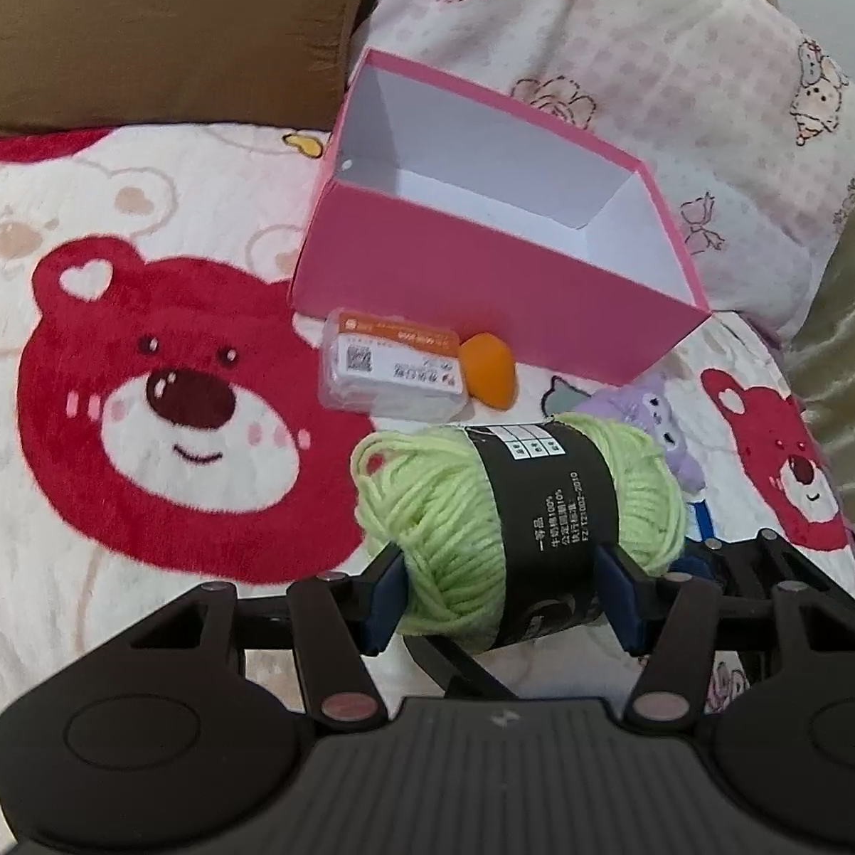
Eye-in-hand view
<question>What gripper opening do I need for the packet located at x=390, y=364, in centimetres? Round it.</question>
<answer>6 cm</answer>
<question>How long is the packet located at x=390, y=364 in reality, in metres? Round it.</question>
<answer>0.09 m</answer>
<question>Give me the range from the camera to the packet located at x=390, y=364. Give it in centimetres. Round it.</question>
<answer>30 cm</answer>
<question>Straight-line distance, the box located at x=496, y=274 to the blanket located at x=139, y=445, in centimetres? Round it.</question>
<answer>23 cm</answer>
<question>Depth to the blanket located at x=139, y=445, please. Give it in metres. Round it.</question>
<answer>0.23 m</answer>
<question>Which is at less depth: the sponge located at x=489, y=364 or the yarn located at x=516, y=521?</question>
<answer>The yarn</answer>
